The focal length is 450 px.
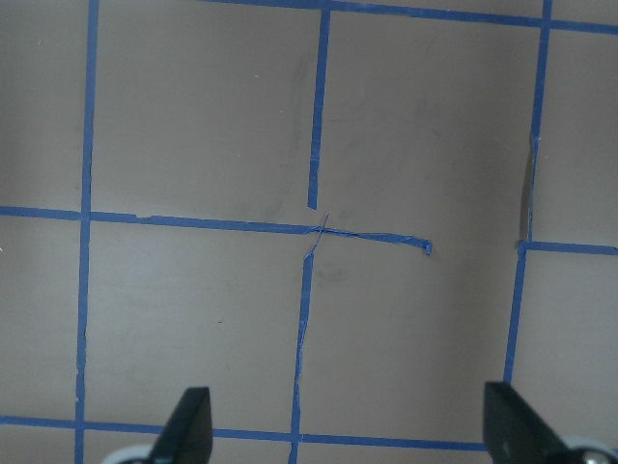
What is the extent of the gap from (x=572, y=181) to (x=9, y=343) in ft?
2.15

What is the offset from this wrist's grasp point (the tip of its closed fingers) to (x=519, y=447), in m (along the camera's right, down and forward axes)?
(0.044, -0.001, -0.040)

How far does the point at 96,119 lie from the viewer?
0.48 metres

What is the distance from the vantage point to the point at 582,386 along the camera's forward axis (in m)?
0.52

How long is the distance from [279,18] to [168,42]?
12.0cm

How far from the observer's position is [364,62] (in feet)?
1.57

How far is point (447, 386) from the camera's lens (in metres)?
0.52

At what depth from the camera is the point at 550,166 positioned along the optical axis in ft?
1.62

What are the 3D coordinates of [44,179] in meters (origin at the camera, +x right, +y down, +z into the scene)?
(-0.292, -0.054, 0.480)

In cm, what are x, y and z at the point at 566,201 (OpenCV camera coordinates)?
(28.1, -3.1, 49.7)

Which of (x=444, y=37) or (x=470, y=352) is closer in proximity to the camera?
(x=444, y=37)

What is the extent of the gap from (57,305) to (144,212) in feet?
0.47

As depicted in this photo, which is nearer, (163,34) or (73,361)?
(163,34)

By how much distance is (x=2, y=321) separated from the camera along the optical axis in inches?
19.52

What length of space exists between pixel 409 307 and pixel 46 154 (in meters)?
0.43

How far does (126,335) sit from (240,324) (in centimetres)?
12.9

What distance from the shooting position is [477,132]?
1.601 ft

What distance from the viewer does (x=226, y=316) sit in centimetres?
50.2

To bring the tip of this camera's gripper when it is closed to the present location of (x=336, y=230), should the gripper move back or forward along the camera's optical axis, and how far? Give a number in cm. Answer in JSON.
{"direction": "forward", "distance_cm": 33.5}

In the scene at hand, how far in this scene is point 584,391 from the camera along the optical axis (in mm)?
519

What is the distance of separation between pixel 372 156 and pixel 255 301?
207 mm

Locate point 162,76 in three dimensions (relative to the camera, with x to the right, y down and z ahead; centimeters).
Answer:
(-16.2, -16.2, 47.4)

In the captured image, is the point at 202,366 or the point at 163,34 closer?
the point at 163,34

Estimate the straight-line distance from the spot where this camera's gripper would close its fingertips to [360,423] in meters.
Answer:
0.40

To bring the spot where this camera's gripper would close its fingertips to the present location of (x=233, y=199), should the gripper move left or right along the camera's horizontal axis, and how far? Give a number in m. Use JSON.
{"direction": "left", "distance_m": 0.100}
